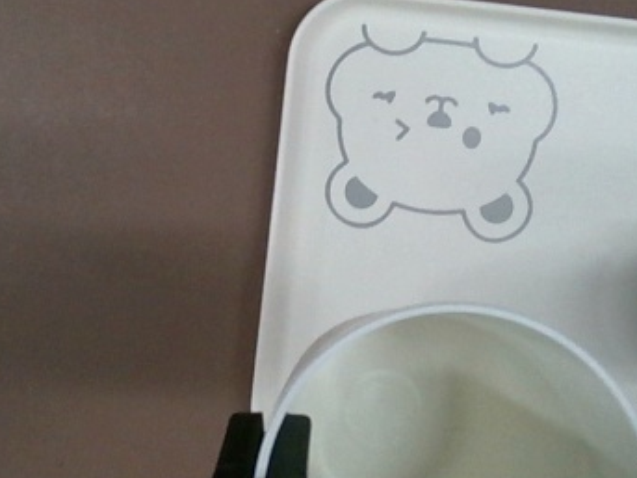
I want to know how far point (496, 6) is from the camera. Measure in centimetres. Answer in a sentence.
The camera sees point (496, 6) at a depth of 30.6 cm.
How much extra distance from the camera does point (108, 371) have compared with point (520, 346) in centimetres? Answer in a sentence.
Measured from the camera, point (108, 371) sits behind point (520, 346) by 16.6 cm.
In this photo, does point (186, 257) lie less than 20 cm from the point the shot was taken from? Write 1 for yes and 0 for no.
0
